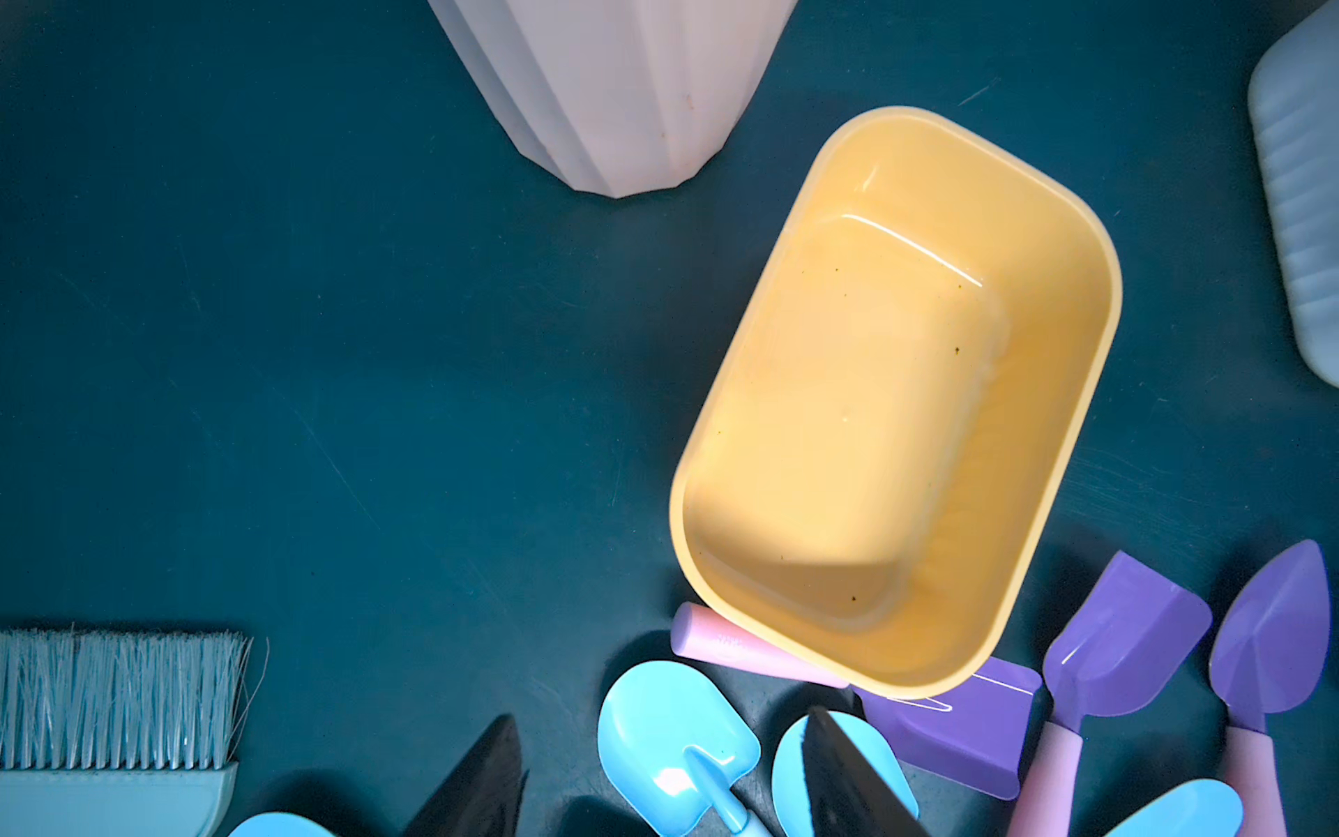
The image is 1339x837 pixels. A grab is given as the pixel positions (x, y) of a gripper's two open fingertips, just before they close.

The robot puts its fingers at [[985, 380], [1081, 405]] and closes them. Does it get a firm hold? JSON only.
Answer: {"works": true}

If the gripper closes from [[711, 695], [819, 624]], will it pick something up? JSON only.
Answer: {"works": false, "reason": "off_balance"}

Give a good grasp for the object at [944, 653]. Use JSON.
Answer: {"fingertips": [[708, 265], [794, 335]]}

